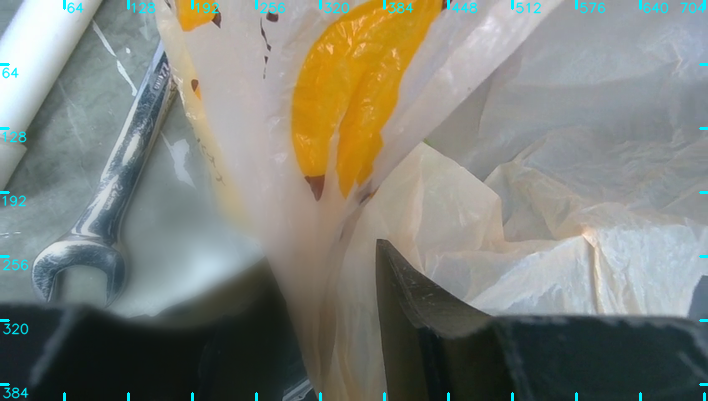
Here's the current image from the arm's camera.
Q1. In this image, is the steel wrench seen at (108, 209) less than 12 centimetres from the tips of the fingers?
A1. no

